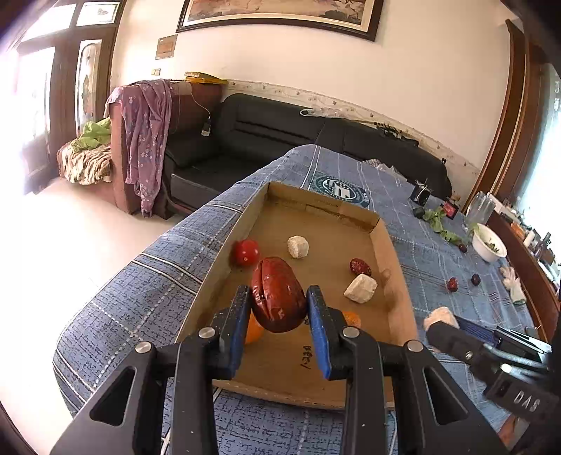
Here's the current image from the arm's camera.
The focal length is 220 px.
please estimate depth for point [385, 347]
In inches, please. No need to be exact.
around 3in
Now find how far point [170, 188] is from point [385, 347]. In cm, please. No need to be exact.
around 140cm
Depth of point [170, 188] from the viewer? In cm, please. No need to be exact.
around 122cm
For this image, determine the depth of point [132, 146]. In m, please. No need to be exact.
around 1.00m
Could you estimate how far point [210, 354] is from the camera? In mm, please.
around 68mm
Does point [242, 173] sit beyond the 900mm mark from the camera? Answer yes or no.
yes
